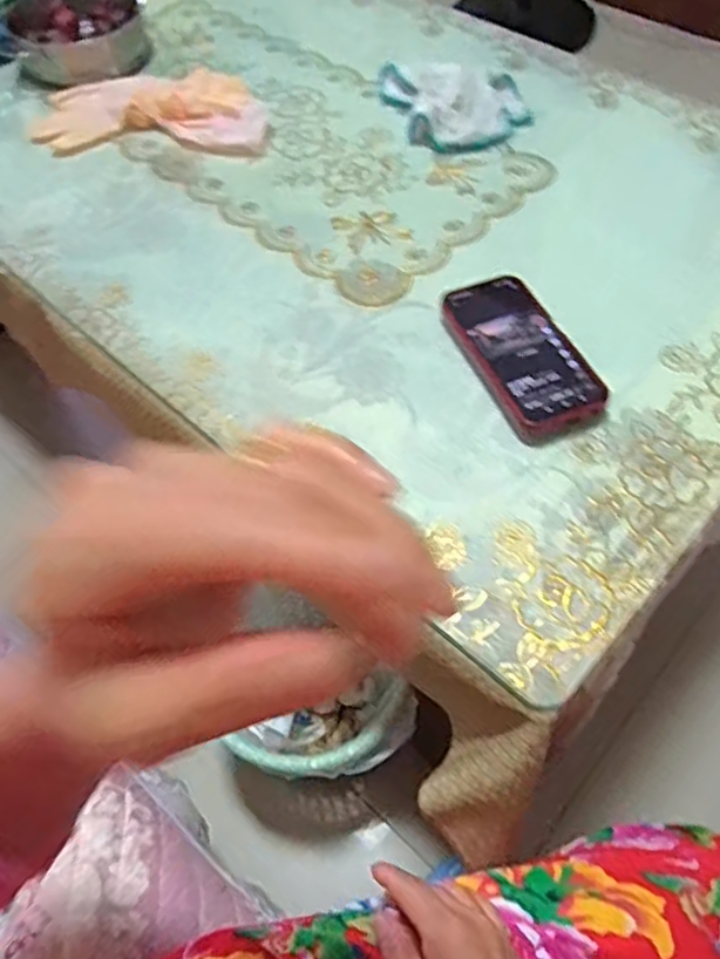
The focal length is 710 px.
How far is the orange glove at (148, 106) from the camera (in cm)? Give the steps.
Endpoints: (31, 124), (267, 122)
Physical size ≈ 27.2 cm
Size in pixels = √((267 − 31)² + (124 − 122)²) = 236 px
Distance from the camera = focal length × physical size / size in pixels = 710 × 27.2 / 236 = 81.8 cm
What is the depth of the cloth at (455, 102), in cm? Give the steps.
Endpoints: (380, 98), (522, 98)
Physical size ≈ 16.5 cm
Size in pixels = 522 − 380 = 142 px
Distance from the camera = focal length × physical size / size in pixels = 710 × 16.5 / 142 = 82.5 cm
